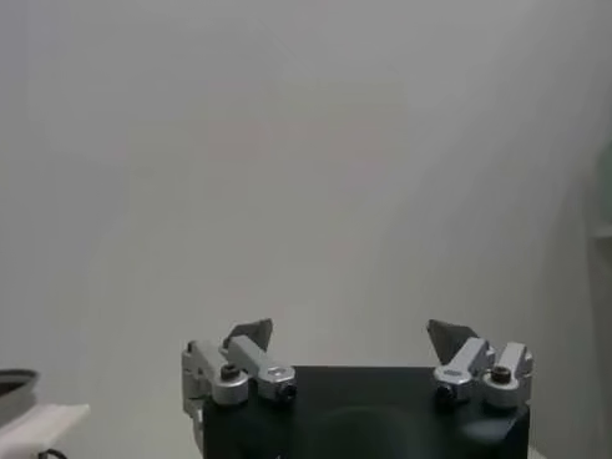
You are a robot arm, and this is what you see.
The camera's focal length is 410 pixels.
The z-distance from the camera to the point at [43, 303] is 646 millimetres.
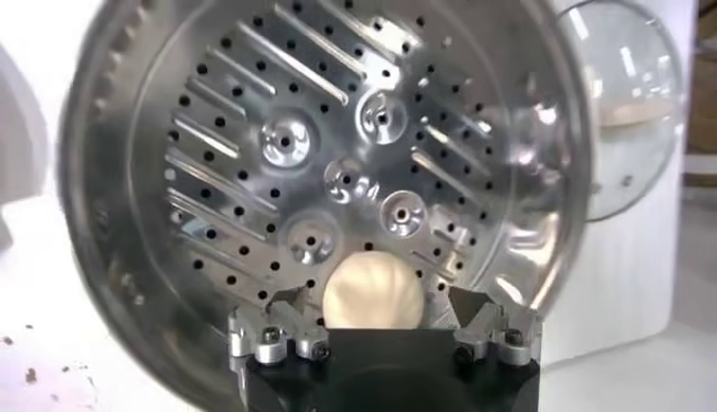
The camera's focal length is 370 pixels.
The z-distance from the camera to the point at [18, 263] is 351 millimetres.
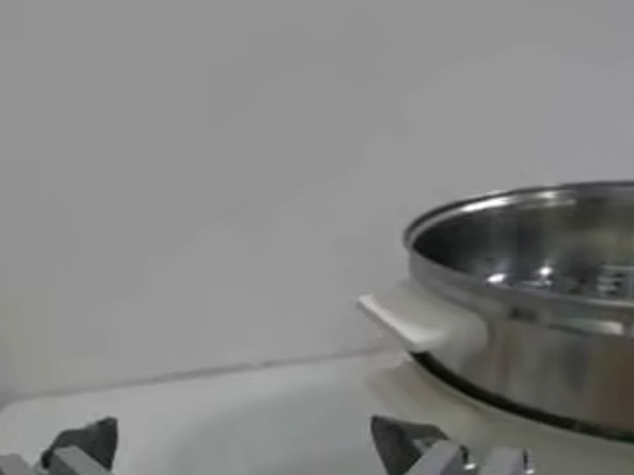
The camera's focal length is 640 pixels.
The z-distance from the camera to the point at [532, 121] is 781 millimetres.
